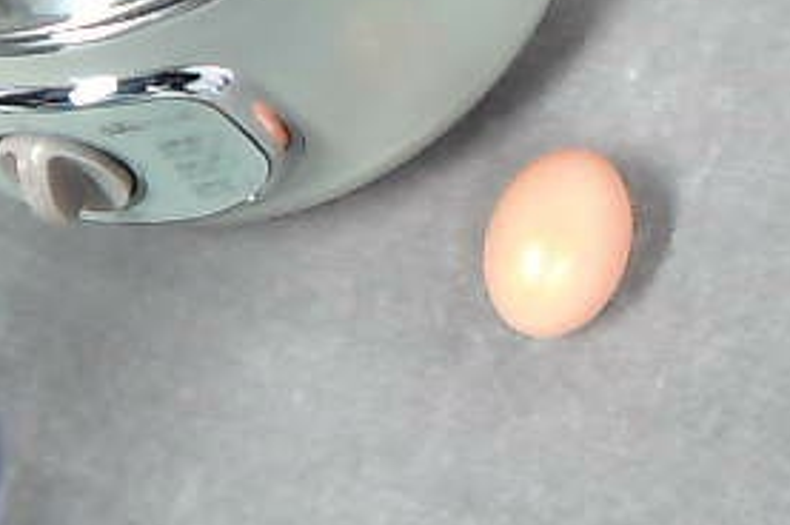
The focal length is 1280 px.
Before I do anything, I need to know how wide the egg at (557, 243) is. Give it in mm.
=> The egg at (557, 243): about 45 mm.
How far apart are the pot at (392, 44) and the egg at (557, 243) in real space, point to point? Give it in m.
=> Somewhere around 0.074 m.
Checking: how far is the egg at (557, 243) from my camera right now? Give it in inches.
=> I'd say 14.6 in.
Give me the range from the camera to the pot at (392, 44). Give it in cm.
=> I'd say 36.1 cm.
